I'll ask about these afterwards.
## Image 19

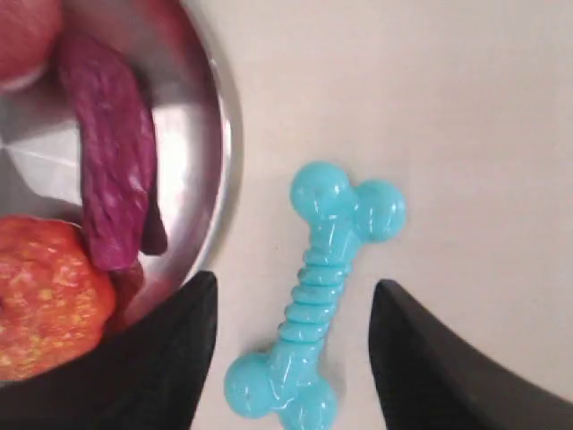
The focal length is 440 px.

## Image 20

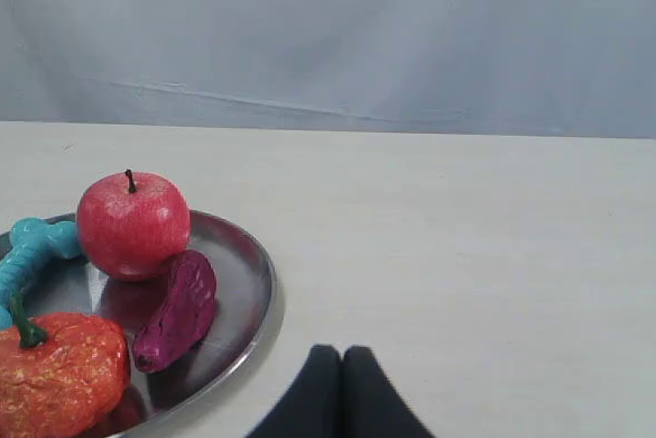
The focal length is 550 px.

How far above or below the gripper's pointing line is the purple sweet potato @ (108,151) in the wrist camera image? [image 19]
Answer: 1.8 centimeters up
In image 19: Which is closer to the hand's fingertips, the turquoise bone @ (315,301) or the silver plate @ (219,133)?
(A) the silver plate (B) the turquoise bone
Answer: B
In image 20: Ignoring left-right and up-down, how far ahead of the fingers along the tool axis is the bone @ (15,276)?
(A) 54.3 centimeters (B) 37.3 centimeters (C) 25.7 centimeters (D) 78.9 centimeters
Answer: C
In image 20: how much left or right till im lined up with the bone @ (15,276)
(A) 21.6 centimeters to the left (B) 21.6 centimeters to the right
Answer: A
